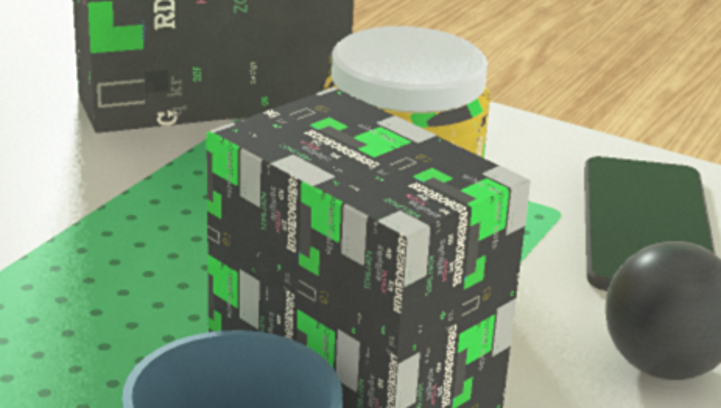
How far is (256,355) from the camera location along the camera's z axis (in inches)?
20.12

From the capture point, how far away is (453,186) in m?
0.482

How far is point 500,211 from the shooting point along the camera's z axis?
0.484m

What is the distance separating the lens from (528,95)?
2.511 m

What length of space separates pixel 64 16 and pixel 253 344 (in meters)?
0.581

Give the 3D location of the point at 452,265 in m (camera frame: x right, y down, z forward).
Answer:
(0.032, 0.021, 0.475)

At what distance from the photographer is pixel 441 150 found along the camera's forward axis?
19.93 inches

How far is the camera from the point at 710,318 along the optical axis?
624 mm

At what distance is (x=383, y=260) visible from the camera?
0.461 meters

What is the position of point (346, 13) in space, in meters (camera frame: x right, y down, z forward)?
(-0.009, -0.121, 0.885)

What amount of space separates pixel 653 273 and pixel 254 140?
0.731 feet

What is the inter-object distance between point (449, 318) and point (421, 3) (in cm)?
244.9

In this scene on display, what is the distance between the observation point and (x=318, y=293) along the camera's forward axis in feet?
1.617

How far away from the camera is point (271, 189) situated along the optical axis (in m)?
0.493

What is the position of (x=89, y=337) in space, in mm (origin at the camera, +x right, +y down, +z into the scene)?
(-130, 64, 674)
